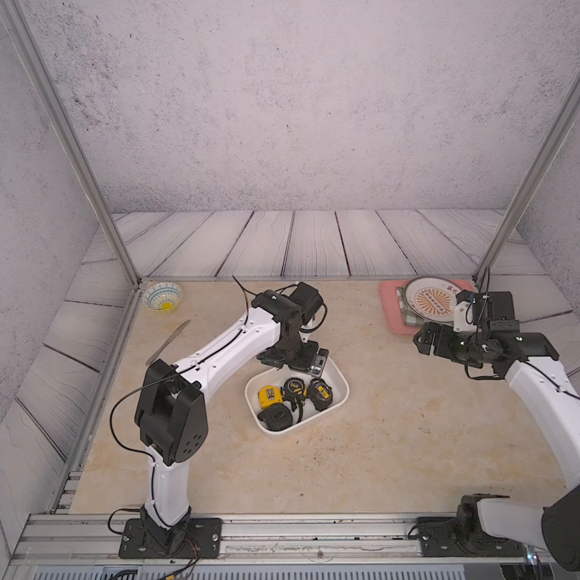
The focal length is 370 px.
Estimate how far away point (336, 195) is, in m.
1.051
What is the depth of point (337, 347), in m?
1.063
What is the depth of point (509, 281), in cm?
112.7
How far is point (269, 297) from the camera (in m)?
0.637
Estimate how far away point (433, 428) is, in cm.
90.4
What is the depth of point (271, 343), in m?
0.610
